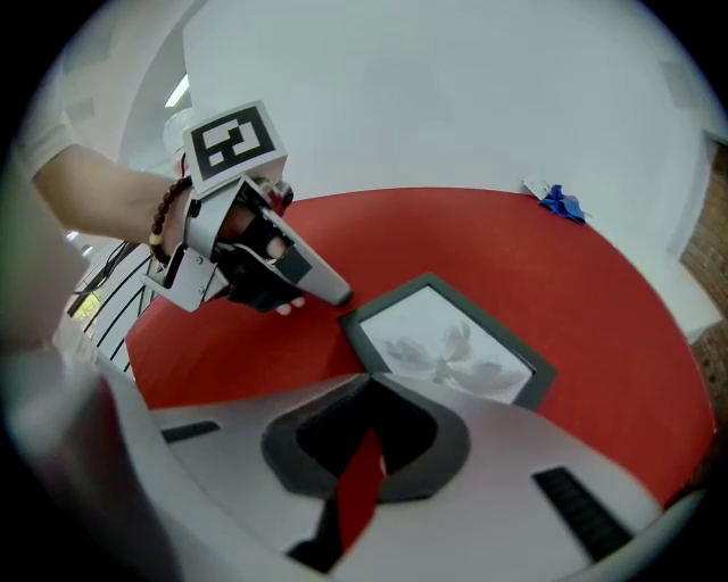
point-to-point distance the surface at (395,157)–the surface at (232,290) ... 24.7 in
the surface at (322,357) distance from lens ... 5.8 in
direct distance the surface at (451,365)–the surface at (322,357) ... 4.3 in
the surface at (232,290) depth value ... 5.9 in
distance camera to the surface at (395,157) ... 20.0 in
